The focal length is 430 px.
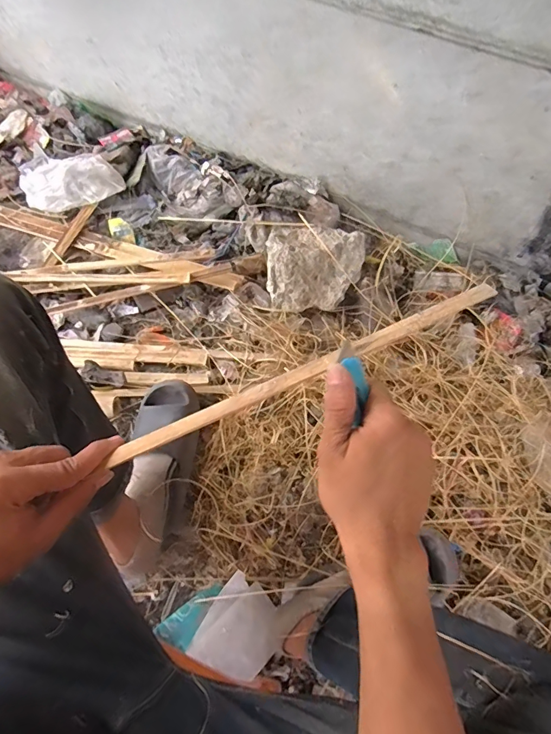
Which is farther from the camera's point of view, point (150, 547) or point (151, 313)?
point (151, 313)

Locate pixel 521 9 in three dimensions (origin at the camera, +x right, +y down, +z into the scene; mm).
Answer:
(374, -542, 648)

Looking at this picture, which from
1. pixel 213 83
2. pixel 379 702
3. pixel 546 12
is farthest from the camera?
pixel 213 83

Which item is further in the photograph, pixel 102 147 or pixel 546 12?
pixel 102 147

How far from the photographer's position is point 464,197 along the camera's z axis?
36.59 inches

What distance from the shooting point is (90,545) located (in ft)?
1.419

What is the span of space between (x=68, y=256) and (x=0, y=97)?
23.90 inches

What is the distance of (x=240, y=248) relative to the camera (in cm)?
105.2

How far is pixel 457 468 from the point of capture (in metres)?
0.816

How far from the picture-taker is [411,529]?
0.996 ft

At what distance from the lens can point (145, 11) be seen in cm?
90.9

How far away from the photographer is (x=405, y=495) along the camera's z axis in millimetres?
301

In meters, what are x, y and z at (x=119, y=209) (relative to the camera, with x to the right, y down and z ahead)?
(-0.399, -0.403, 1.094)

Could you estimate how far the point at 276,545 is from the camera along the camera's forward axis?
0.752 metres

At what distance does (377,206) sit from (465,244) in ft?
0.746

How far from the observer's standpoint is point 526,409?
2.804ft

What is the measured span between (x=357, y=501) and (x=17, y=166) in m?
1.281

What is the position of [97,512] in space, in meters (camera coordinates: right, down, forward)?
(-0.248, 0.202, 0.596)

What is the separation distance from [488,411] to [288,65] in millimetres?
827

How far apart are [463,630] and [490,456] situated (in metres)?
0.411

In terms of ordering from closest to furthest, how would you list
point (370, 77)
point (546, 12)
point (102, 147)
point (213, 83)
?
1. point (546, 12)
2. point (370, 77)
3. point (213, 83)
4. point (102, 147)

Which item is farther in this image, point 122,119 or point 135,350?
point 122,119

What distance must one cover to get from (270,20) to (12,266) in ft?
2.489
